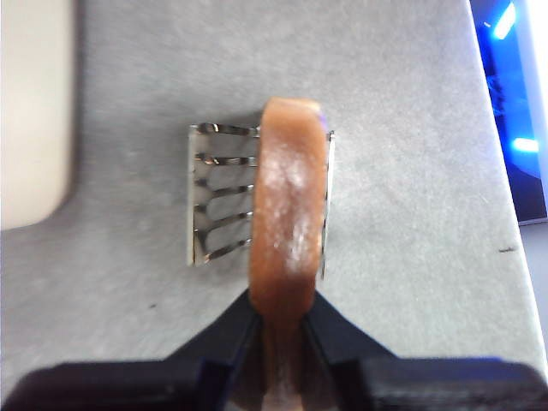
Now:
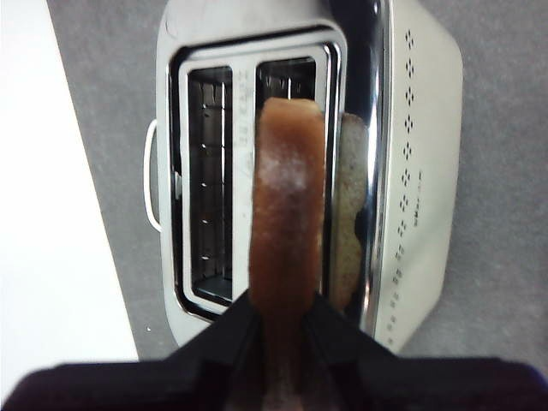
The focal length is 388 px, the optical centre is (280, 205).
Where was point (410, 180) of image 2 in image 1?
out of view
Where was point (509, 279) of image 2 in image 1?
[140, 165]
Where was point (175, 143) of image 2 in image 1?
out of view
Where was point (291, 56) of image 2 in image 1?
out of view
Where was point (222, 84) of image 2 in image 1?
out of view
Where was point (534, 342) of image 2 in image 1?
[166, 231]
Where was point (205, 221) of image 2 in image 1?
out of view
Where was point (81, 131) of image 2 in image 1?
out of view
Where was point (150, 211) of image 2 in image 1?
out of view
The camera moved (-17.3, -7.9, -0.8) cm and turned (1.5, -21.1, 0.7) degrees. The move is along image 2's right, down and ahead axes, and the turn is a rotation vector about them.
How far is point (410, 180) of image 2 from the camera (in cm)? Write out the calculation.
Same point in image 1: out of view, so can't triangulate
Depth by eye ≈ 20.7 cm
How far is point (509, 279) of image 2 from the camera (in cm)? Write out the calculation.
Same point in image 1: (140, 165)
Lens distortion: small
Corrected for the turn = (140, 165) rotated by (-1.5, 21.1, -0.7) degrees = (288, 178)
Parallax in x = 288 - 509 = -221 px
Pixels from centre = 288 - 280 = 8 px
Depth = (focal length * move right - pixels from centre * move ahead) / parallax = (388 * (-17.3) - 8 * (-0.8)) / (-221) = (-6712.4 - (-6.4)) / (-221) = -6706 / (-221) = 30.3 cm
